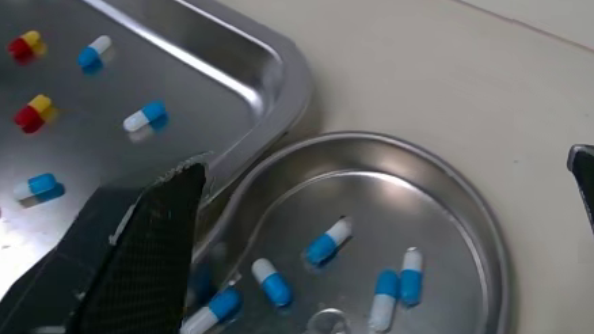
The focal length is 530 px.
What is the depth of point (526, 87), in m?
0.253
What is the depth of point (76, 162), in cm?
24.3
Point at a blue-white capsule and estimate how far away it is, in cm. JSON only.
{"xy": [388, 281], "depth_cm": 19.1}
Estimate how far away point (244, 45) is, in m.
0.263
